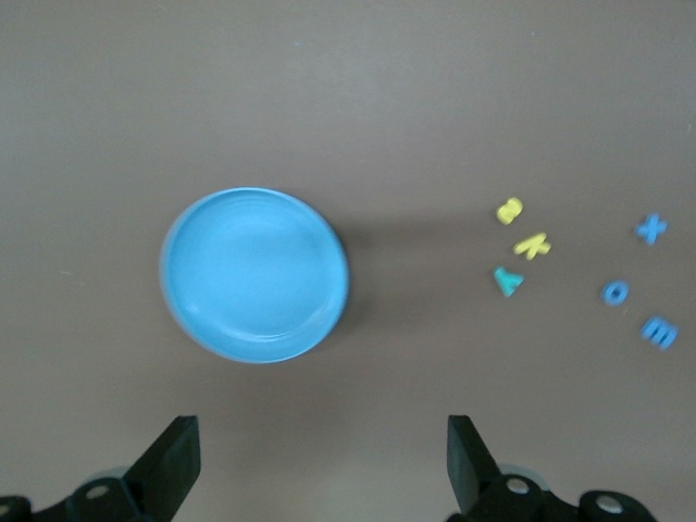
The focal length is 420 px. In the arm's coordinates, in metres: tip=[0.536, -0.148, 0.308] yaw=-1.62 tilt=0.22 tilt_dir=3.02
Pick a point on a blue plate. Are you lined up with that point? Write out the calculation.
Blue plate: pixel (256, 273)
Going straight down, the gripper lands at: (346, 236)
Offset right in the picture ≈ -0.100 m
Offset up in the picture ≈ -0.039 m
Picture right, in the arm's axes = (cos(yaw), sin(yaw)) = (cos(-1.62), sin(-1.62)) = (-0.049, -0.999)
Picture up, in the arm's axes = (-sin(yaw), cos(yaw)) = (0.999, -0.049)
Move = offset right × picture right + offset up × picture up = -0.100 × (-0.049, -0.999) + (-0.039) × (0.999, -0.049) = (-0.034, 0.102) m
Target = tip + move = (0.536, -0.148) + (-0.034, 0.102) = (0.502, -0.046) m
Length of the move = √((-0.034)² + 0.102²) = 0.108 m
Lined up (within 0.02 m)? 0.108 ≥ 0.02, so no
